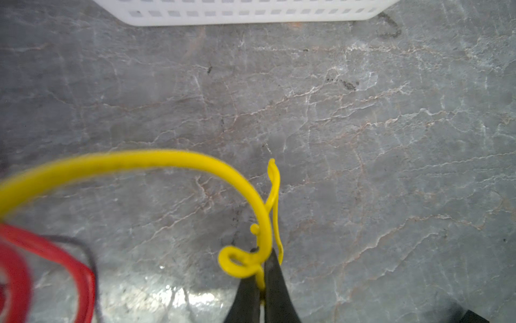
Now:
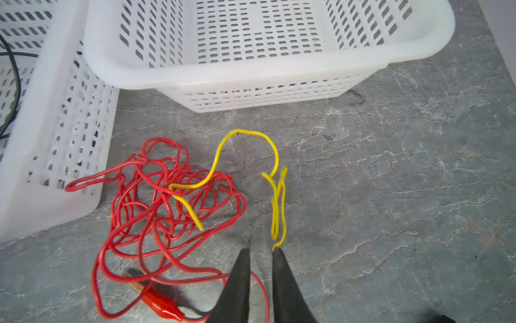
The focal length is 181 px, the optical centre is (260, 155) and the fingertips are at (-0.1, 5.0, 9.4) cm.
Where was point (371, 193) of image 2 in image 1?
[400, 167]
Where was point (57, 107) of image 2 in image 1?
out of view
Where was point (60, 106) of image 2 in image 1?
out of view
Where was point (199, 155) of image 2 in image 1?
[142, 108]
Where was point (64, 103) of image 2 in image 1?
out of view
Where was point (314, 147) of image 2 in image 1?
[329, 99]
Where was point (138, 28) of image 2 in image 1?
out of view
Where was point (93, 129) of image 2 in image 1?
out of view
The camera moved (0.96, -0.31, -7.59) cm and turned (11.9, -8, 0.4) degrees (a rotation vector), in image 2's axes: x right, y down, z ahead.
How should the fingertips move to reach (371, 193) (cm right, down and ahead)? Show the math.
Match in image 1: (400, 167)
Lens distortion: small
Corrected for the turn = (400, 167) rotated by (-11.9, 8, -0.4) degrees = (453, 209)
Disparity in x = 453 - 371 = 82 px
Pixels from centre = 453 - 260 = 193 px
Depth = (focal length * move right - pixels from centre * move ahead) / disparity = (181 * 0.96 - 193 * (-7.59)) / 82 = (173.76 - (-1464.87)) / 82 = 1638.63 / 82 = 20.0 cm
Right of the camera ~ 12.3 cm
Down from the camera ~ 3.9 cm
From the fingertips = (right, down, depth) - fingertips = (12.3, 3.9, 20.0) - (-0.1, 5.0, 9.4) = (12.4, -1.1, 10.6) cm
Between the fingers? no
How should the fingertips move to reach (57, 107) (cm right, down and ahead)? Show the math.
Match in image 1: out of view, so can't triangulate
Depth by eye ~ 11.3 cm
Right of the camera ~ -12.8 cm
Down from the camera ~ -2.8 cm
From the fingertips = (right, down, depth) - fingertips = (-12.8, -2.8, 11.3) - (-0.1, 5.0, 9.4) = (-12.7, -7.8, 1.9) cm
Between the fingers? no
